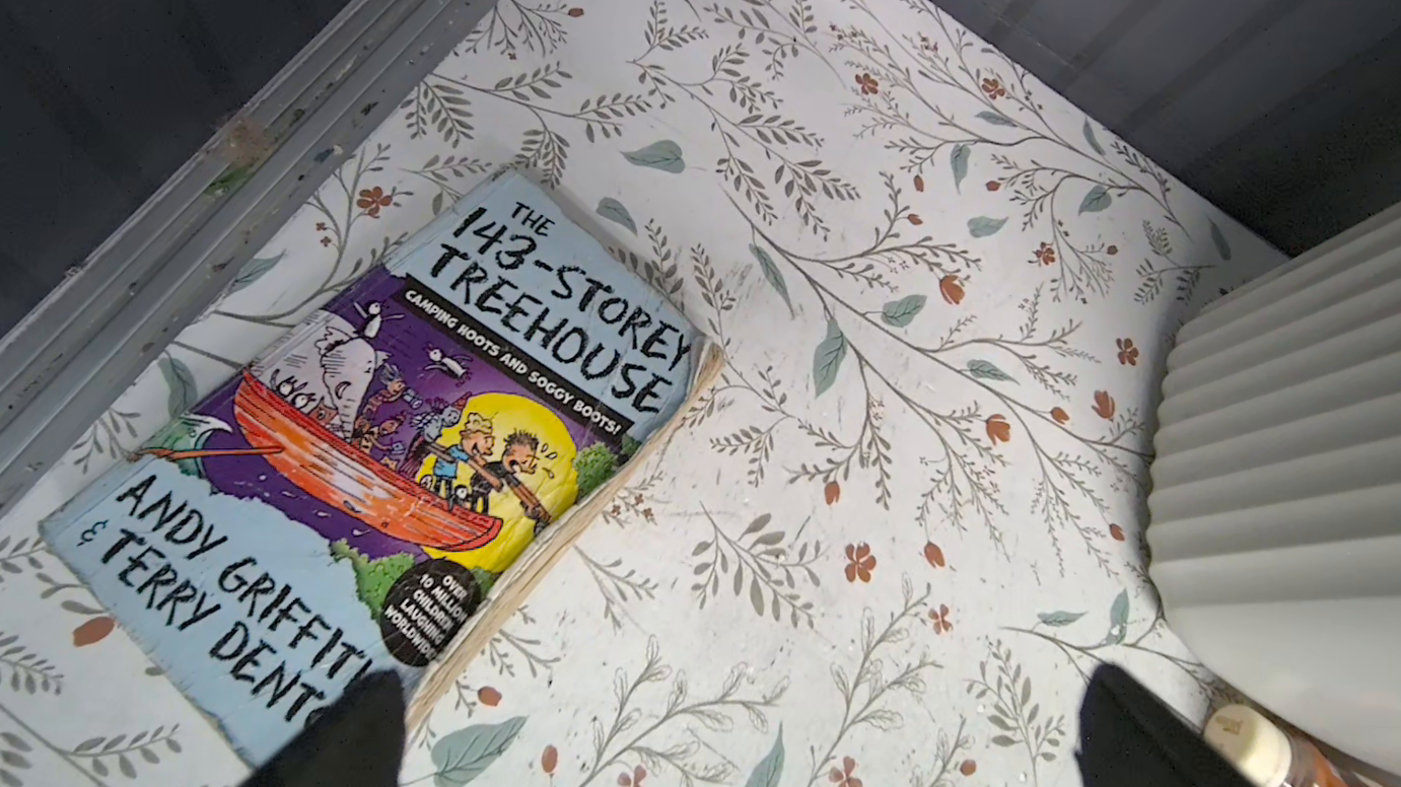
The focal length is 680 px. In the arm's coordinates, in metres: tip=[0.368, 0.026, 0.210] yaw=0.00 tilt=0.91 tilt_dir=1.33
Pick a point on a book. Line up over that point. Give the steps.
Book: pixel (302, 543)
Going straight down, the gripper lands at: (587, 667)
Error right in the image ~ -0.100 m
Error up in the image ~ 0.038 m
Image right, in the arm's axes = (cos(yaw), sin(yaw)) = (cos(0.00), sin(0.00)) = (1.000, 0.000)
Image up, in the arm's axes = (-sin(yaw), cos(yaw)) = (0.000, 1.000)
Move = error right * image right + error up * image up = -0.100 * (1.000, 0.000) + 0.038 * (0.000, 1.000) = (-0.100, 0.038) m
New position = tip + move = (0.368, 0.026) + (-0.100, 0.038) = (0.268, 0.064) m
Length of the move = sqrt((-0.100)**2 + 0.038**2) = 0.107 m
Already lined up (within 0.02 m)? 0.107 >= 0.02, so no
